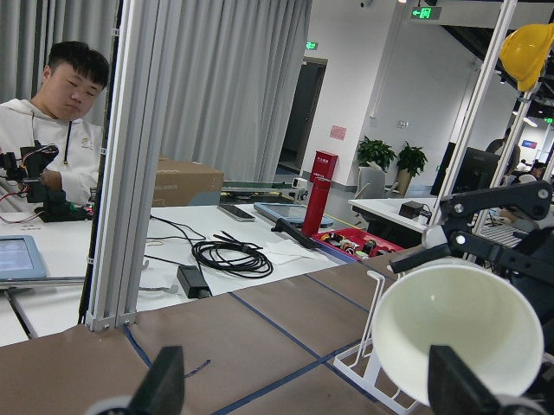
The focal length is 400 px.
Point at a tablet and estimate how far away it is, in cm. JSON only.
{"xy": [20, 257], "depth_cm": 81.9}
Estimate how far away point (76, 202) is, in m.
1.396
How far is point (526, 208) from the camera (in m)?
0.246
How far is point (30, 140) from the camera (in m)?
1.359
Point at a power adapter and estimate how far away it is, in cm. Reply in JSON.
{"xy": [189, 276], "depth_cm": 92.2}
